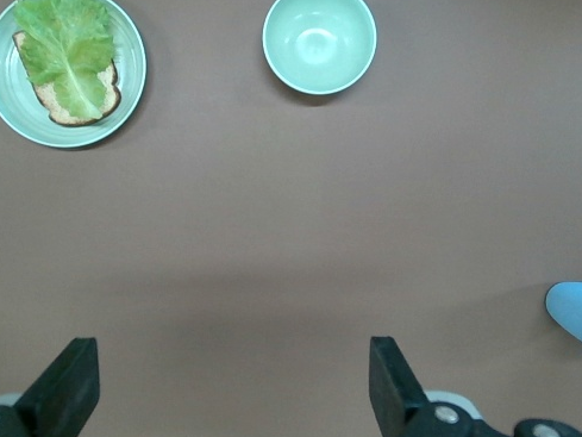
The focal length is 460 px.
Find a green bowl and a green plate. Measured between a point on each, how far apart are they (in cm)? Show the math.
Green bowl: at (320, 30), depth ≈ 58.2 cm
Green plate: at (16, 102), depth ≈ 57.4 cm
Offset in the image plane ≈ 39.3 cm
Depth offset = 58.2 - 57.4 = 0.8 cm
Total distance = √(offset in the image plane² + depth offset²) = √(39.3² + 0.8²) = 39.3 cm
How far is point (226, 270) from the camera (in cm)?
59.8
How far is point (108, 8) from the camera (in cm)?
57.2
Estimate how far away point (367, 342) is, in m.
0.60
